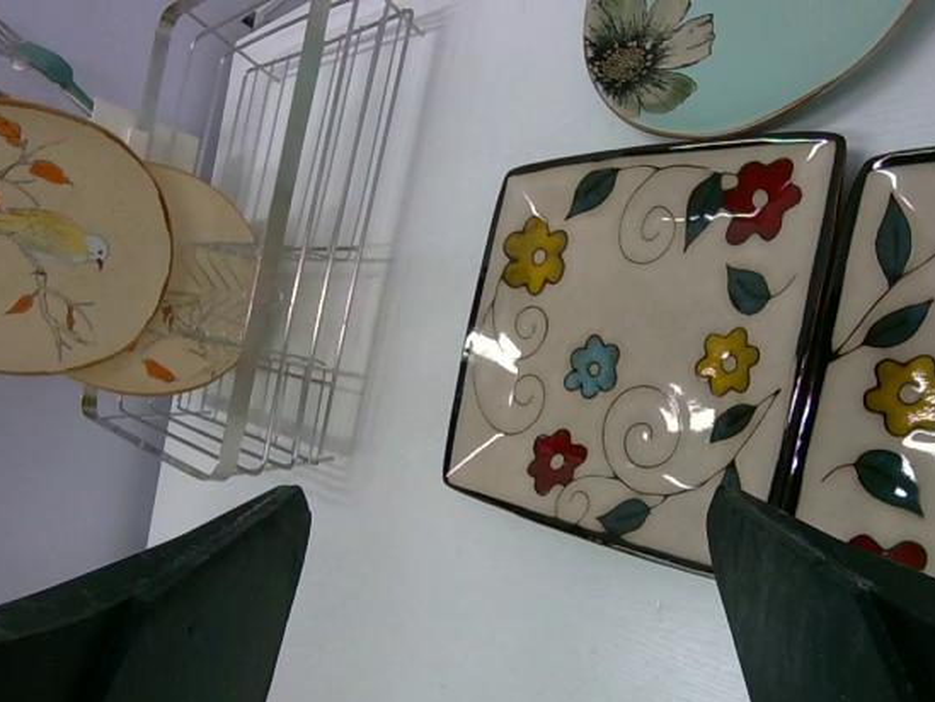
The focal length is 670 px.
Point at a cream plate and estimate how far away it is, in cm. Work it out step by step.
Pixel: (189, 345)
Edges: (143, 395), (217, 191)
Span in the image = √((217 - 143)² + (395 - 191)²) = 217 px
True span ≈ 19.0 cm
Depth = focal length × true span / span in the image = 670 × 19.0 / 217 = 58.7 cm
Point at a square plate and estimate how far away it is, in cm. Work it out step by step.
Pixel: (651, 280)
Edges: (603, 540), (675, 146)
Span in the image = √((675 - 603)² + (540 - 146)²) = 401 px
True span ≈ 20.9 cm
Depth = focal length × true span / span in the image = 670 × 20.9 / 401 = 34.9 cm
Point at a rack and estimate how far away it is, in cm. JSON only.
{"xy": [302, 89], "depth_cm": 44.6}
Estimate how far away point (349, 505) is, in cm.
52.3
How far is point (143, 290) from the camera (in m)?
0.527
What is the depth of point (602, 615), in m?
0.364
